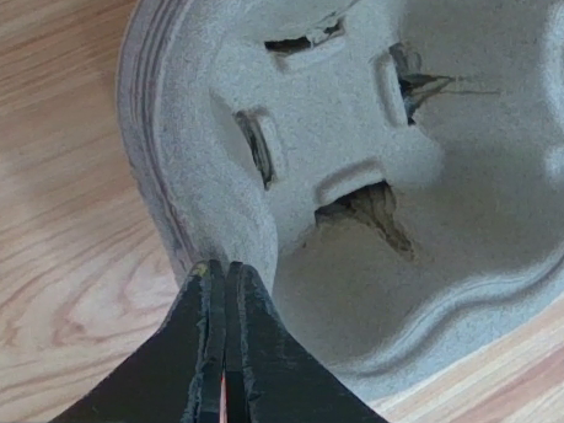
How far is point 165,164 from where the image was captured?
144 millimetres

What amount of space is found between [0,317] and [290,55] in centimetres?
10.3

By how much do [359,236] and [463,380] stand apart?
4.35 inches

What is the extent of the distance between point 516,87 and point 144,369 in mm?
125

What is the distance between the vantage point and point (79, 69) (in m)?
0.202

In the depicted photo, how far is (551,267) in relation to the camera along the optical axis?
0.189 meters

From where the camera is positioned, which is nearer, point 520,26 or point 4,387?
point 520,26

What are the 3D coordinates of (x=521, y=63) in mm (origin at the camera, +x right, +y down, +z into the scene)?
(54, -34, 183)

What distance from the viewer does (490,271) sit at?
0.186 m

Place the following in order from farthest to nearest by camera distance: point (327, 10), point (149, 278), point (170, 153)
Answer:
1. point (149, 278)
2. point (327, 10)
3. point (170, 153)

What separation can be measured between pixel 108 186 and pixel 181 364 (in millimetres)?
125

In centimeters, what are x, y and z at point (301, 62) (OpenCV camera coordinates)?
(0.4, -3.6, 19.0)

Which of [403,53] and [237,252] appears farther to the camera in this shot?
[403,53]

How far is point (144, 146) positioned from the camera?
0.148m

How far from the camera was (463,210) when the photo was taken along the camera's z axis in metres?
0.200

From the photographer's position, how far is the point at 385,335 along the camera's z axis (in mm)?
178

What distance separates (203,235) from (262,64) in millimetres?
55

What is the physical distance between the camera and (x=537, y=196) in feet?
0.635

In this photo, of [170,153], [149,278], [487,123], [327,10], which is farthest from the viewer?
[149,278]

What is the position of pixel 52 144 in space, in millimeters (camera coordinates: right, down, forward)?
(-60, -17, 204)

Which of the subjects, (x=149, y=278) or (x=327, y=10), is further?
(x=149, y=278)

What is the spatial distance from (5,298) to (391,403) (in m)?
0.135

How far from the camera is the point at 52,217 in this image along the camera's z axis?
0.683 ft
